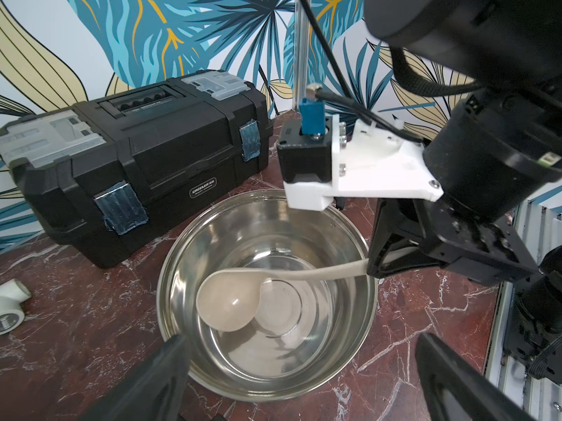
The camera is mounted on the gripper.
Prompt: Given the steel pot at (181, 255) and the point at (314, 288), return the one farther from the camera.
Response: the point at (314, 288)

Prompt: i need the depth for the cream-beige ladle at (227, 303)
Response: roughly 32.6 cm

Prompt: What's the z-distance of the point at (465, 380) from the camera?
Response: roughly 6.4 cm

